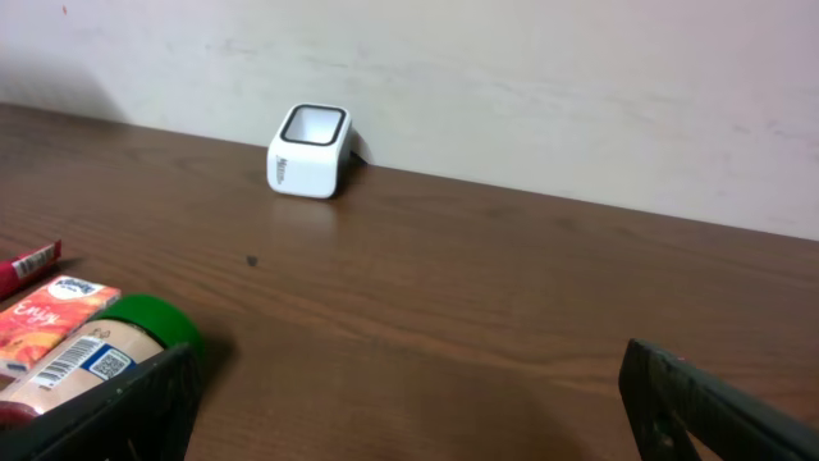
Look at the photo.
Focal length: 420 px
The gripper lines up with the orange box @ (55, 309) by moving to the left.
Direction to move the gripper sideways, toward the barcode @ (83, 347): left.
